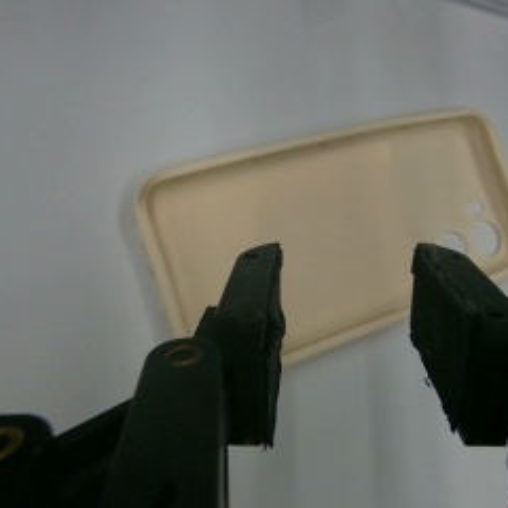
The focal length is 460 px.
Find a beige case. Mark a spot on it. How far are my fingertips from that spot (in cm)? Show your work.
Where the fingertips would meet: at (344, 279), depth ≈ 11.2 cm
Beige case: at (337, 200), depth ≈ 19.7 cm
Ahead = object depth − fingertip depth = 19.7 − 11.2 = 8.5 cm
Right of the fingertips ≈ 0.4 cm
Down from the fingertips ≈ -2.9 cm
Total distance = √(ahead² + right² + down²) = √(8.5² + 0.4² + (-2.9)²) = 9.0 cm
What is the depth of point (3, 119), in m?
0.159
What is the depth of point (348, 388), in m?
0.183
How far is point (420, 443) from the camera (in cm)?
18.9
